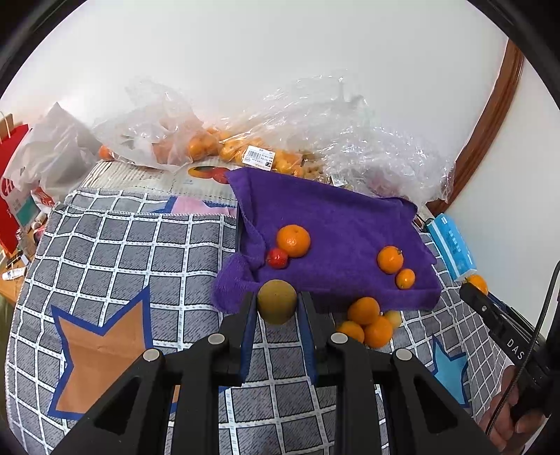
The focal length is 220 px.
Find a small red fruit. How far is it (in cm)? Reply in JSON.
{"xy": [277, 258], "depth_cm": 24.0}
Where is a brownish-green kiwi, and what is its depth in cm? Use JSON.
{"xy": [277, 306], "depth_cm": 10.8}
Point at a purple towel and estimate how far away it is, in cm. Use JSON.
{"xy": [343, 224], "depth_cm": 34.7}
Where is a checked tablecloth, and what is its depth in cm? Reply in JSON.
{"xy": [116, 245], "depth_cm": 20.7}
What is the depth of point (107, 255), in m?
0.195
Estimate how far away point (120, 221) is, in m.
0.228
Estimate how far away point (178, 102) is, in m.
0.236
